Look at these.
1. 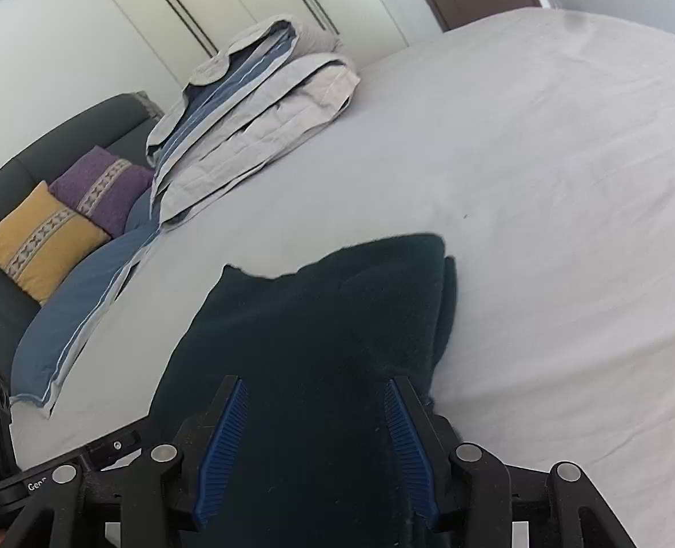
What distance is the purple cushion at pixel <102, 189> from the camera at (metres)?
1.200 m.

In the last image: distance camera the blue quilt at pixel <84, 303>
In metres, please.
0.859 m.

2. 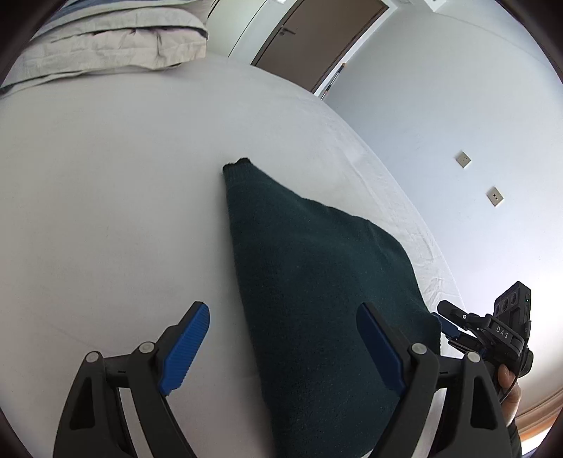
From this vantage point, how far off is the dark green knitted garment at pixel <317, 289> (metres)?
0.171 m.

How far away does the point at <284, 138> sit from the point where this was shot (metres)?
0.394 m.

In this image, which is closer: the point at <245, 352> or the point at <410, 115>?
The point at <245, 352>.

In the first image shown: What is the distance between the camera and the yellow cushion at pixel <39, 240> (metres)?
0.960 m.

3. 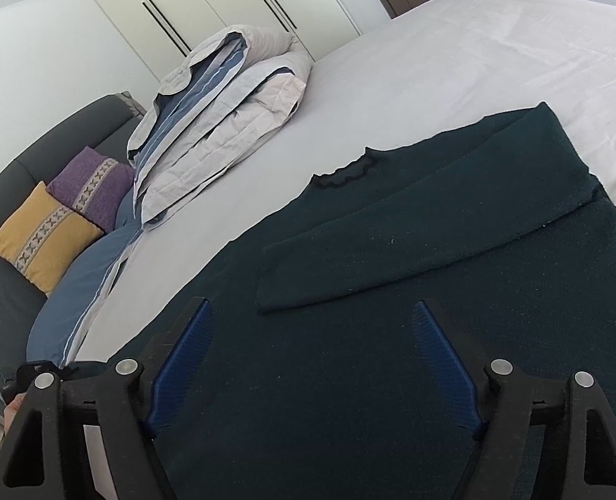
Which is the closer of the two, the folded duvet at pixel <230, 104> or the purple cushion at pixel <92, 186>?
The folded duvet.

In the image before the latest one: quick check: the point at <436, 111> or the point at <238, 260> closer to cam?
The point at <238, 260>.

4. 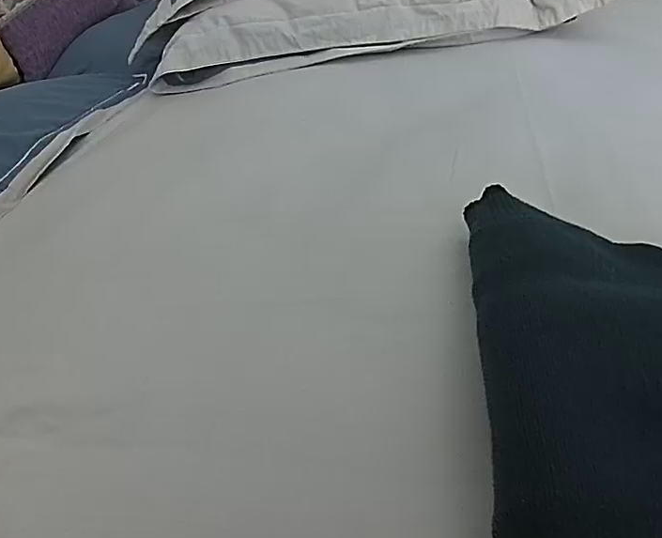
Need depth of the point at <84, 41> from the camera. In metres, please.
1.073 m.

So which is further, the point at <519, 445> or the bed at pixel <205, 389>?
The bed at pixel <205, 389>.

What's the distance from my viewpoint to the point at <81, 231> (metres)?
0.574 m.

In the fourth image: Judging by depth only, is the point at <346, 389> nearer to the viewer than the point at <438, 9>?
Yes.

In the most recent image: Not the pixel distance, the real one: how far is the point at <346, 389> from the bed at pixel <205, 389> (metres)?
0.091 m.

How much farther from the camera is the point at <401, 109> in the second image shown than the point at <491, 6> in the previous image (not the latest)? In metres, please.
0.798 m.

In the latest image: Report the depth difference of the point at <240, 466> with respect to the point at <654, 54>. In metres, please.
-0.396 m.

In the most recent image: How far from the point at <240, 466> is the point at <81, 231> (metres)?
0.379 m.

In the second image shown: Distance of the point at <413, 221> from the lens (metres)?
0.548 m.

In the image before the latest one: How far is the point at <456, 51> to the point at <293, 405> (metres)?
0.683 m.

